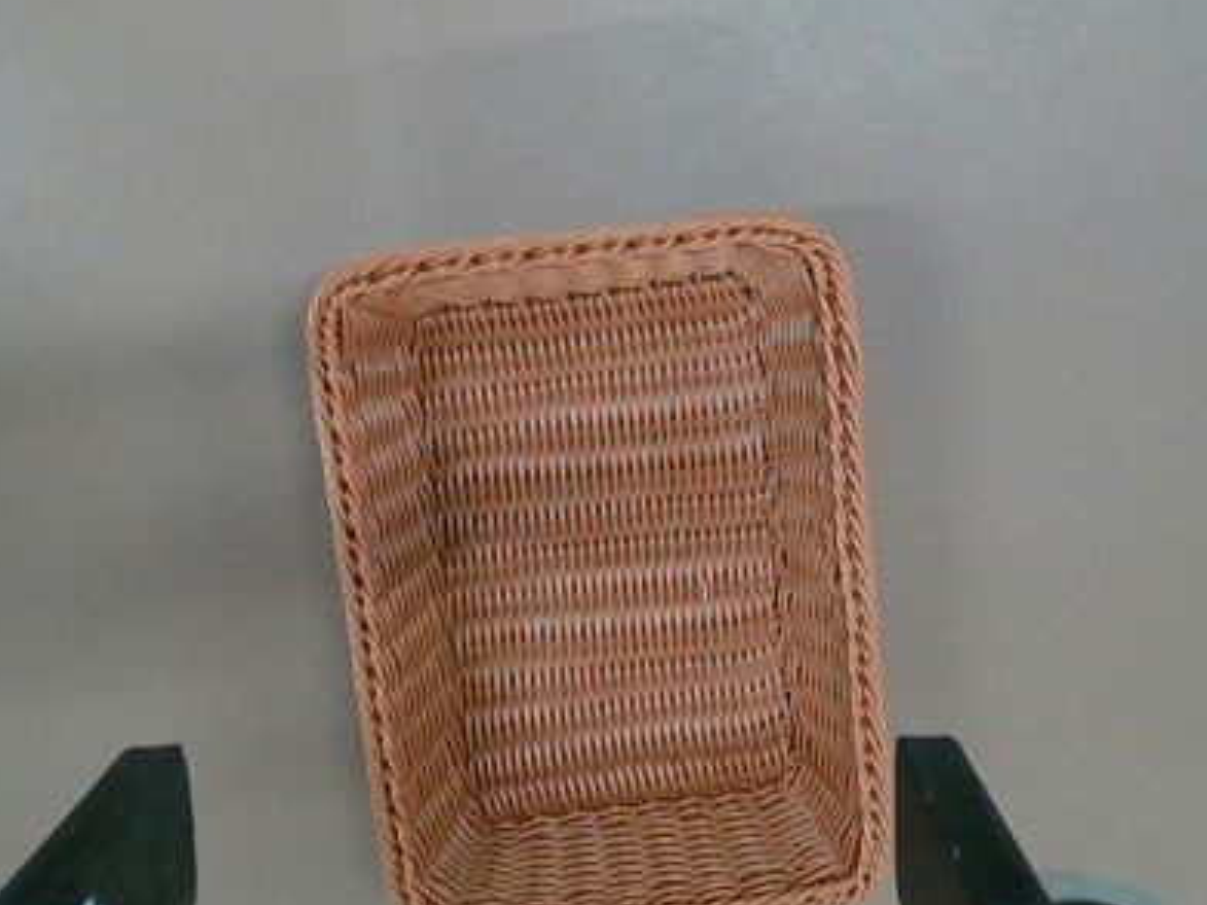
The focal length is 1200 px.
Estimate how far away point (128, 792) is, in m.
0.134
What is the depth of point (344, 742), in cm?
62.0
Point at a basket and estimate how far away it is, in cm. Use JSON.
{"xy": [594, 437], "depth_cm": 59.2}
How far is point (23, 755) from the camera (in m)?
0.626
